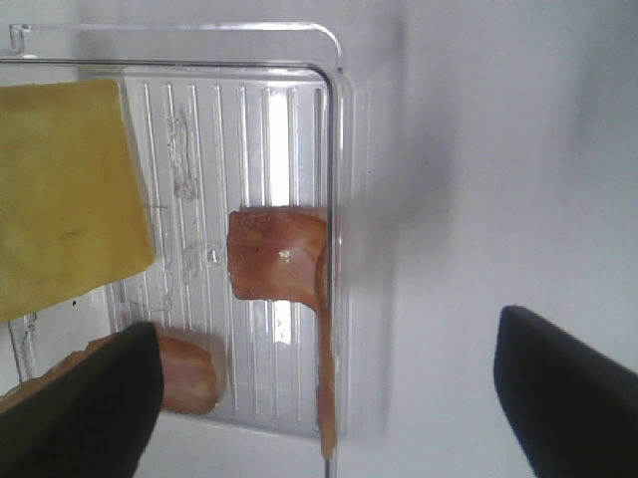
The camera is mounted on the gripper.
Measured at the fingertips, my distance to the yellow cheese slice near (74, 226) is 0.135 metres.
